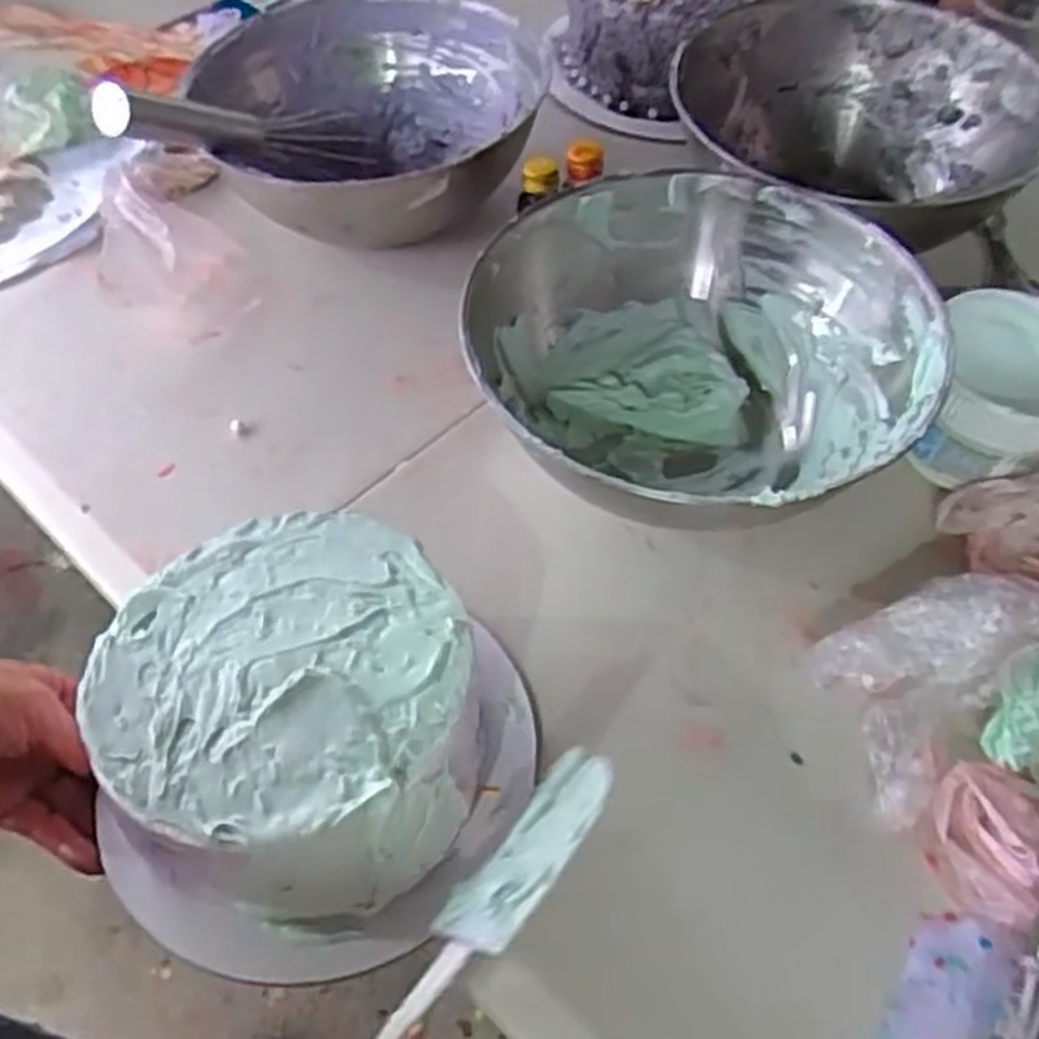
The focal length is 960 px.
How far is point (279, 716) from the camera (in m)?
0.36
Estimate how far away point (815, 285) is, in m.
0.49
